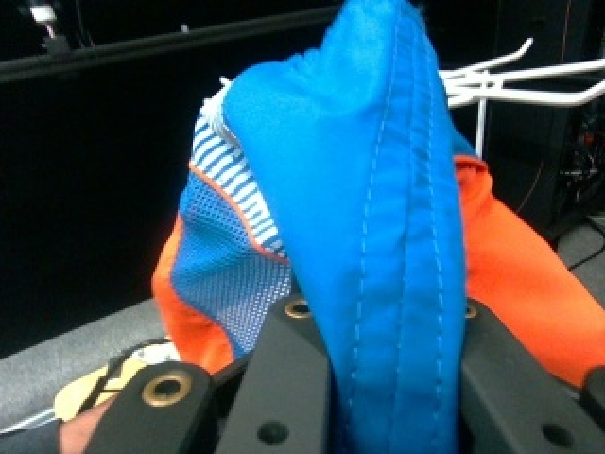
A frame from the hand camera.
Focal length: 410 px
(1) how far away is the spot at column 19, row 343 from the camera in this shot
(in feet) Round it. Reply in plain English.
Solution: The depth is 5 feet.
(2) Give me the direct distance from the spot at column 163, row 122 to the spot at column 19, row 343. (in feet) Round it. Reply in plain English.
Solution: Roughly 3 feet in a straight line.
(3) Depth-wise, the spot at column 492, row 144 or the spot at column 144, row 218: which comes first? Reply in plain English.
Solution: The spot at column 144, row 218, it seems.
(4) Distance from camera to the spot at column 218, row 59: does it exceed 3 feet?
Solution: Yes
